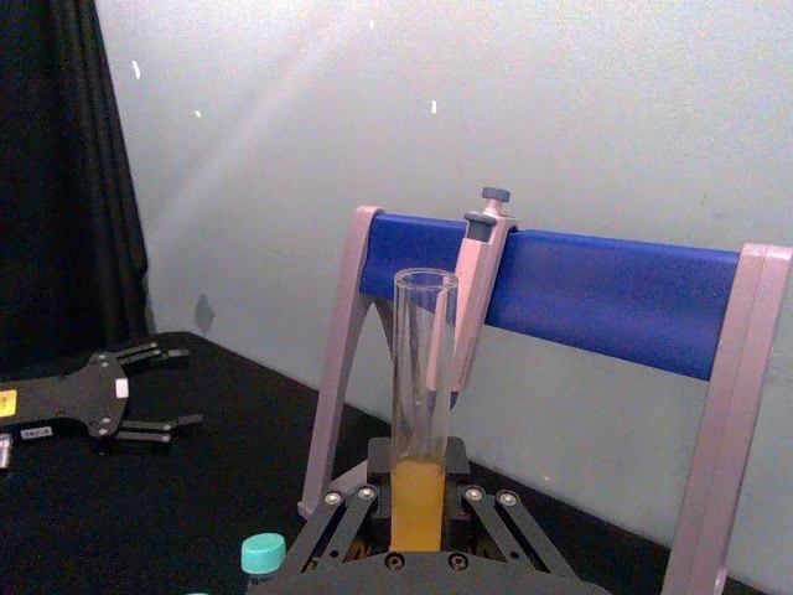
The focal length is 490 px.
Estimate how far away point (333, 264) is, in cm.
60.6
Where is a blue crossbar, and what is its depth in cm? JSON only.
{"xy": [639, 303], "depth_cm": 27.0}
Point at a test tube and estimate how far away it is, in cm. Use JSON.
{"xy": [423, 492], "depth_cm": 13.7}
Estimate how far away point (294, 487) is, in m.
0.473
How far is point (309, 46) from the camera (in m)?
0.557
